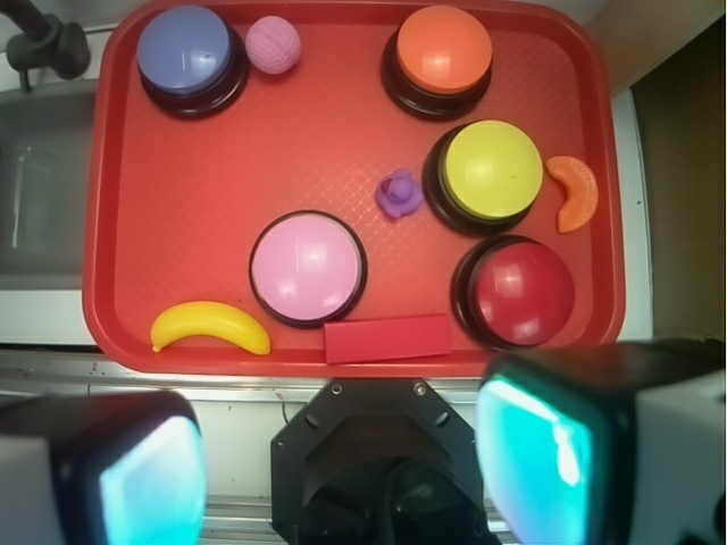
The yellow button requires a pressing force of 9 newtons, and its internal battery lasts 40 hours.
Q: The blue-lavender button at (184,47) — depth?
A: 0.259 m
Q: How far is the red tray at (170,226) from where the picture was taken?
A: 0.283 m
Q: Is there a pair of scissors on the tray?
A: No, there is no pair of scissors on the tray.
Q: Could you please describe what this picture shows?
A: The picture shows a red tray viewed from above, holding several round, coloured push buttons and a few small objects, including a toy banana, with parts of a robotic gripper visible at the bottom.
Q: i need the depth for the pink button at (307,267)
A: 0.249 m
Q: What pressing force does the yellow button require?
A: The yellow button requires a pressing force of 9 newtons.
